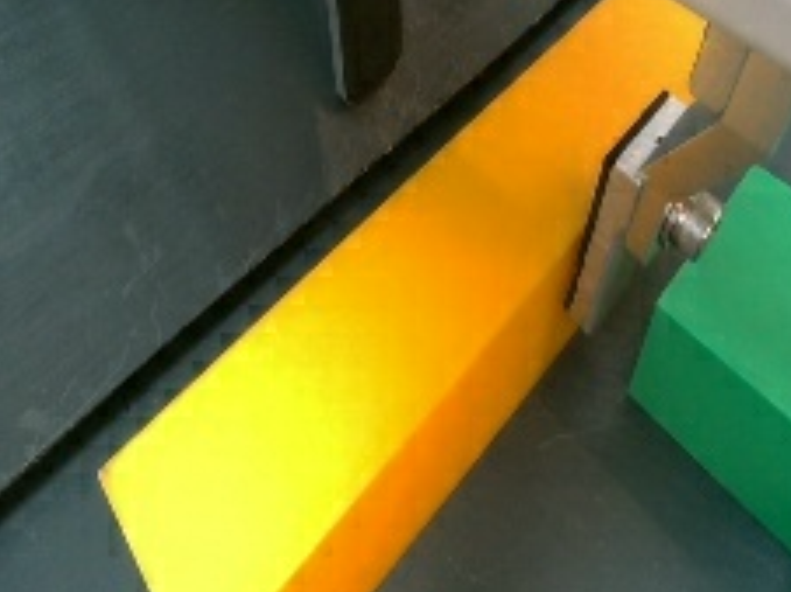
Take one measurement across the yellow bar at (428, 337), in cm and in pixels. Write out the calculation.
Physical size ≈ 5.2 cm
Edge pixels: (327, 259), (514, 405)
Size in pixels = sqrt((514 - 327)^2 + (405 - 259)^2) = 237 px
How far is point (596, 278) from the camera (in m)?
0.12
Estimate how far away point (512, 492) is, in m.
0.13
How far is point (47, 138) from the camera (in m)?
0.13
